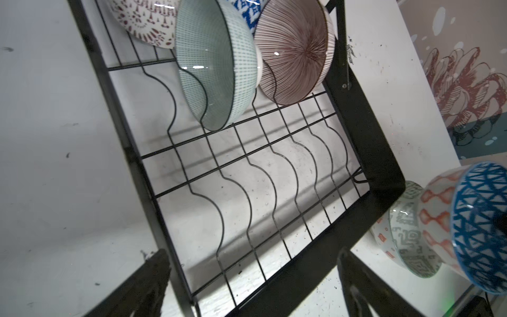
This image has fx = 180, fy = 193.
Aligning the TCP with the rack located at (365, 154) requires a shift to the right.
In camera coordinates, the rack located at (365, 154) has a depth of 26.2 cm.
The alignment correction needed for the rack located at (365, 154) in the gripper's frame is 16.8 cm to the right and 2.9 cm down.
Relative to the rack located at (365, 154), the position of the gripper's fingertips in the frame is lower.
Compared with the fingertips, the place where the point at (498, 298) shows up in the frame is lower.
